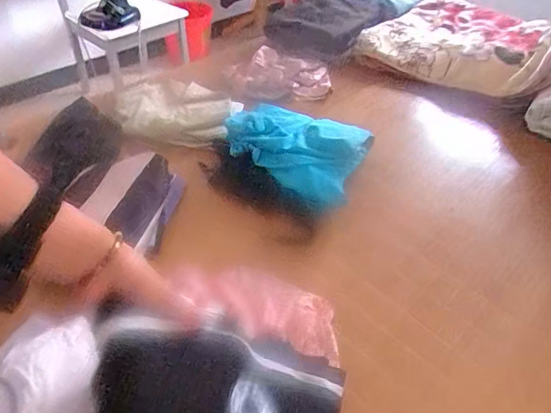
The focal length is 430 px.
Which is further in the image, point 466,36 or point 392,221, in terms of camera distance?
point 466,36

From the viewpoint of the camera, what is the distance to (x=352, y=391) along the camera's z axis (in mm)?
578

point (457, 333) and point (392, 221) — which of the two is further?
point (392, 221)

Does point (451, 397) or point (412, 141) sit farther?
point (412, 141)

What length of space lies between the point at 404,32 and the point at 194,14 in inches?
55.24

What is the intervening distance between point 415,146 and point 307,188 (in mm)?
342

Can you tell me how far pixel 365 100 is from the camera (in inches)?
44.41

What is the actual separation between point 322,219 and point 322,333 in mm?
221

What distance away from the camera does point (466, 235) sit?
0.801 meters

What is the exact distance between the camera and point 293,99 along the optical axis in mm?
1147

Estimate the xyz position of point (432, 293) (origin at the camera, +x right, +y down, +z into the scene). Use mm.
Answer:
(254, 141, 703)

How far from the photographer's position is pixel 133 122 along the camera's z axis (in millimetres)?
960

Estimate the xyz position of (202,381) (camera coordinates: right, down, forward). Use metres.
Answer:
(-0.070, 0.167, 0.413)

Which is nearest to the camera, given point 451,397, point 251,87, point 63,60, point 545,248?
point 451,397

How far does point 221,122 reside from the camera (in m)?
0.919

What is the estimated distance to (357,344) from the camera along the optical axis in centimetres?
62.6

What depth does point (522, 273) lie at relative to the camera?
736mm

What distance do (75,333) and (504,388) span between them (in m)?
0.556

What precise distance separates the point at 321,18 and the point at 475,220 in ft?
2.494

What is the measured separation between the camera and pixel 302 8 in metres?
1.265

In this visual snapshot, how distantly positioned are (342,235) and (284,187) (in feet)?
0.479

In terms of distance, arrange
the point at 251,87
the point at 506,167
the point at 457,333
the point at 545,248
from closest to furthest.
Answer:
the point at 457,333 → the point at 545,248 → the point at 506,167 → the point at 251,87

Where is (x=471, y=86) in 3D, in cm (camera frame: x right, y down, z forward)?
(51.6, -31.7, 113.6)
